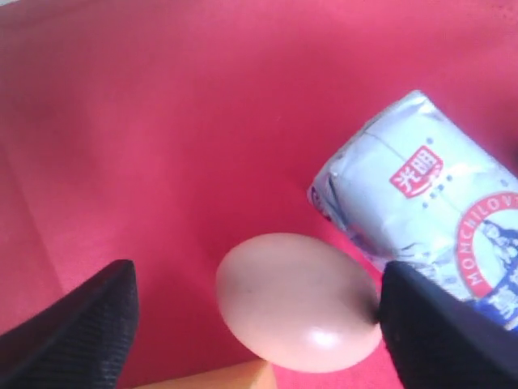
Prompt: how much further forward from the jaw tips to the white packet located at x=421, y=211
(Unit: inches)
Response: 0.4 inches

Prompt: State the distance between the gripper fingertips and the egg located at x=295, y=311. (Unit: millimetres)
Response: 13 millimetres

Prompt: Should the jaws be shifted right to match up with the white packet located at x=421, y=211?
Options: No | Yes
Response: Yes

